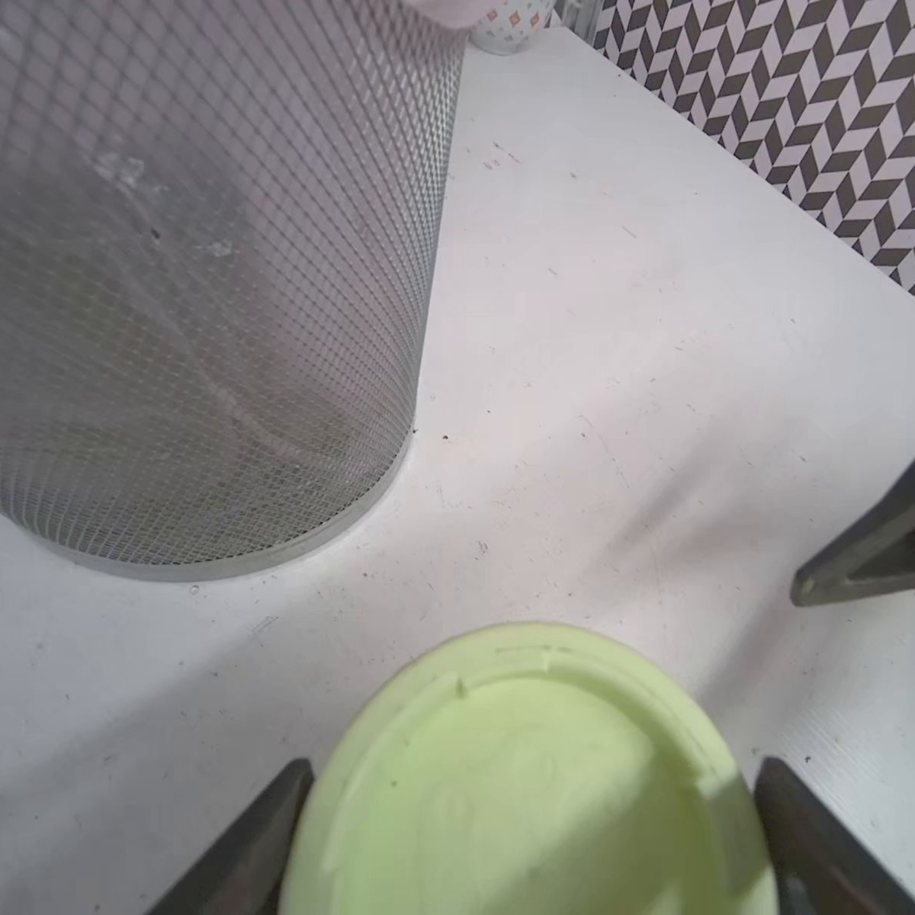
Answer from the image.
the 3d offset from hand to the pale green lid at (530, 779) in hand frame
0.005m right / 0.006m down / 0.003m forward
